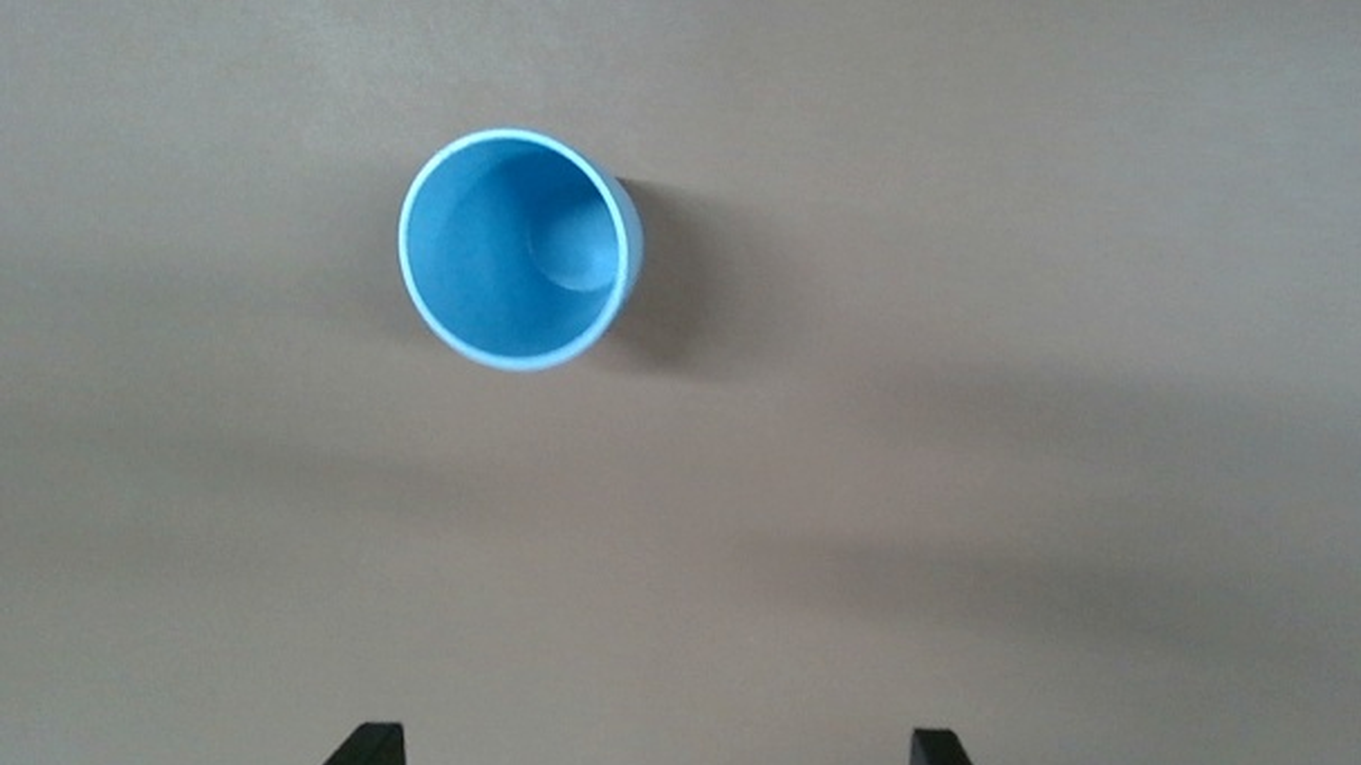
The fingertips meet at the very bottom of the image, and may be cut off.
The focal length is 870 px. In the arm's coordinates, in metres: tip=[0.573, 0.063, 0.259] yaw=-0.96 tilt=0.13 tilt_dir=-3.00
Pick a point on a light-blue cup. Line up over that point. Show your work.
Light-blue cup: at (521, 236)
Spot straight below the gripper: (726, 435)
Error right in the picture ≈ -0.089 m
Error up in the picture ≈ 0.093 m
Picture right, in the arm's axes = (cos(yaw), sin(yaw)) = (cos(-0.96), sin(-0.96)) = (0.574, -0.819)
Picture up, in the arm's axes = (-sin(yaw), cos(yaw)) = (0.819, 0.574)
Move = error right × picture right + error up × picture up = -0.089 × (0.574, -0.819) + 0.093 × (0.819, 0.574) = (0.025, 0.126) m
Goal = tip + move = (0.573, 0.063) + (0.025, 0.126) = (0.598, 0.189) m
Length of the move = √(0.025² + 0.126²) = 0.128 m
Lined up already (within 0.02 m)? 0.128 ≥ 0.02, so no
